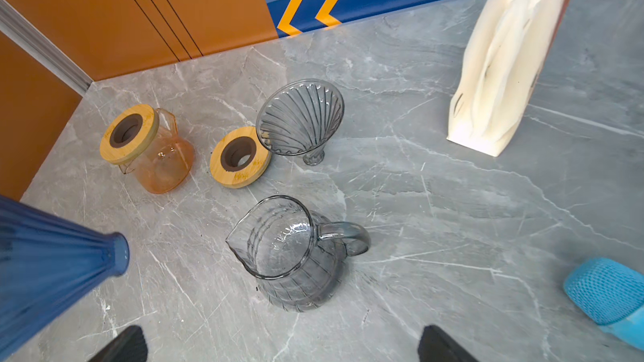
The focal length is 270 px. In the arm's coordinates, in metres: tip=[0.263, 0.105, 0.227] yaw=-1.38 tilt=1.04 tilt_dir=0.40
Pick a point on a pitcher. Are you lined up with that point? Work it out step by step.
Pitcher: at (289, 252)
Spot straight below the gripper: (358, 350)
Gap right in the image: about -0.069 m
Gap up in the image: about 0.101 m
Image right, in the arm's axes = (cos(yaw), sin(yaw)) = (cos(-1.38), sin(-1.38)) = (0.190, -0.982)
Image up, in the arm's axes = (-sin(yaw), cos(yaw)) = (0.982, 0.190)
Move = gap right * image right + gap up * image up = -0.069 * (0.190, -0.982) + 0.101 * (0.982, 0.190) = (0.086, 0.087) m
New position = tip + move = (0.263, 0.105) + (0.086, 0.087) = (0.349, 0.192) m
Length of the move = sqrt(0.086^2 + 0.087^2) = 0.122 m
Lined up (within 0.02 m)? 0.122 >= 0.02, so no
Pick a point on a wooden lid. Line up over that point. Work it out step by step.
Wooden lid: at (143, 130)
Spot straight below the gripper: (358, 350)
Gap right in the image: about -0.256 m
Gap up in the image: about 0.263 m
Image right, in the arm's axes = (cos(yaw), sin(yaw)) = (cos(-1.38), sin(-1.38)) = (0.190, -0.982)
Image up, in the arm's axes = (-sin(yaw), cos(yaw)) = (0.982, 0.190)
Move = gap right * image right + gap up * image up = -0.256 * (0.190, -0.982) + 0.263 * (0.982, 0.190) = (0.210, 0.301) m
New position = tip + move = (0.263, 0.105) + (0.210, 0.301) = (0.473, 0.406) m
Length of the move = sqrt(0.210^2 + 0.301^2) = 0.367 m
Lined up already (within 0.02 m)? 0.367 >= 0.02, so no
